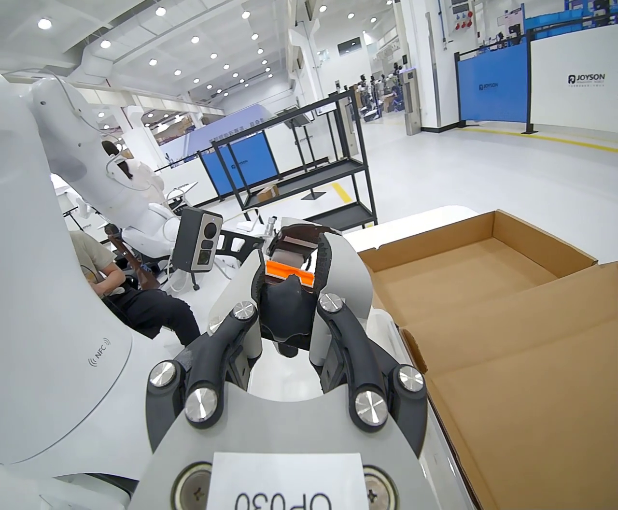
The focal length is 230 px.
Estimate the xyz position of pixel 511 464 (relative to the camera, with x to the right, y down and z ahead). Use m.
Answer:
(0.191, 0.196, 0.172)

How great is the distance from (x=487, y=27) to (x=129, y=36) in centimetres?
544.4

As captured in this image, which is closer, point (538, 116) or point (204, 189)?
point (538, 116)

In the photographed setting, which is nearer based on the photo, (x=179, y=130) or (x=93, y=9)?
(x=93, y=9)

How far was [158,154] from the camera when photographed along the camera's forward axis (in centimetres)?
427.3

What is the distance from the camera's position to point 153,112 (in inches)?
176.69

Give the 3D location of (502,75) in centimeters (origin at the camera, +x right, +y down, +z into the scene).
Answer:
(248.8, -202.4, 248.1)

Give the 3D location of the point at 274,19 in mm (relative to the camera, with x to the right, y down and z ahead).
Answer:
(-412, -4278, 4173)

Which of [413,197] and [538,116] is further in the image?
[538,116]

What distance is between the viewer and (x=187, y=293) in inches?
79.42

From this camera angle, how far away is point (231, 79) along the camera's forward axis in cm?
479.8

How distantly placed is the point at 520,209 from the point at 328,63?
4.641m

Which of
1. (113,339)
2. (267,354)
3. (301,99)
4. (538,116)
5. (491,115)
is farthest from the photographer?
(301,99)

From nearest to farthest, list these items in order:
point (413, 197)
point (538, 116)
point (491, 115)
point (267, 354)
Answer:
point (267, 354) < point (413, 197) < point (538, 116) < point (491, 115)

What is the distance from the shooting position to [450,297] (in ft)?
1.334

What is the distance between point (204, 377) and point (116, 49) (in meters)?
5.202

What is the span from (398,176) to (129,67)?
4.815m

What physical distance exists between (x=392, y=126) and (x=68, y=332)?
501.1cm

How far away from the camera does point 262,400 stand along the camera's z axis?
0.060 meters

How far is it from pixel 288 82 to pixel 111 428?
5.817m

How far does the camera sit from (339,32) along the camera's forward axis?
4.299 metres

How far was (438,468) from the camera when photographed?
201 millimetres

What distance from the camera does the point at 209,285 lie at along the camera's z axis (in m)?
2.020
